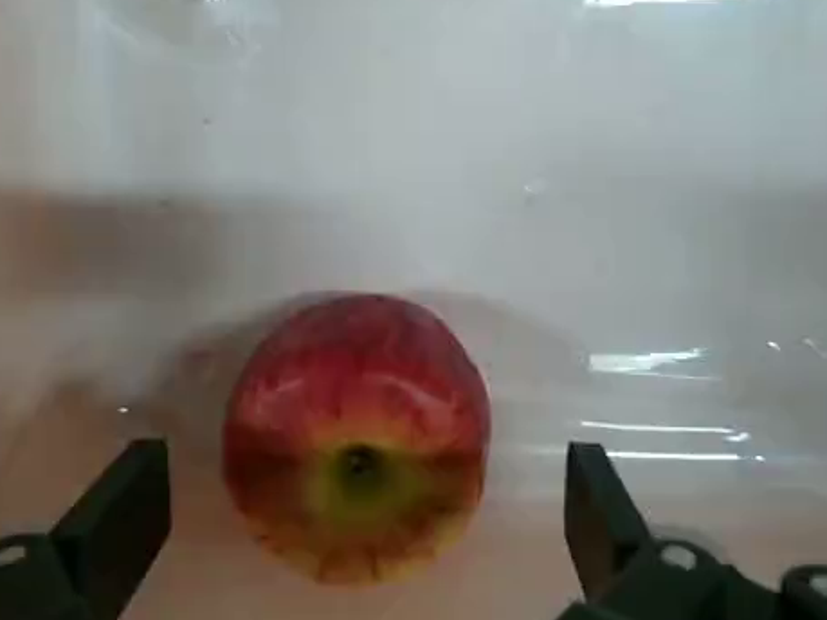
Relative to where the gripper currently aims, the red apple lies 0 centimeters left and 1 centimeter up.
The distance between the camera and the red apple comes out to 16 centimeters.
